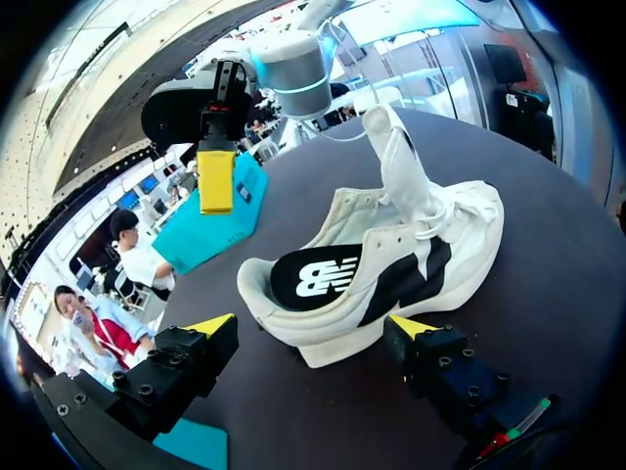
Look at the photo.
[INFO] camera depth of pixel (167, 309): 44.6 cm
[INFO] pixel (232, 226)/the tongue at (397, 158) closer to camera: the tongue at (397, 158)
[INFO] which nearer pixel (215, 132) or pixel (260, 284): pixel (215, 132)
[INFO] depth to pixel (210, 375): 6.6 cm
